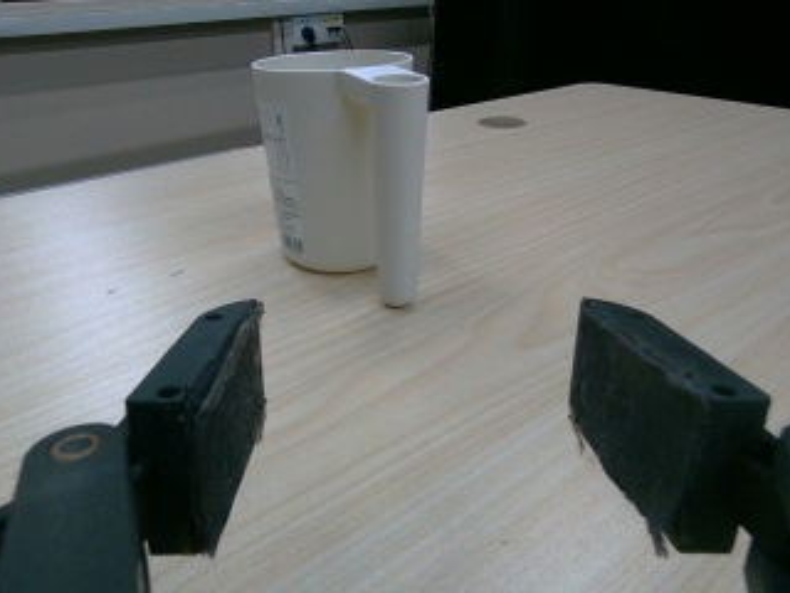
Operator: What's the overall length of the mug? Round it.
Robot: 12 cm
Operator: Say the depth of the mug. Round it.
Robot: 24 cm
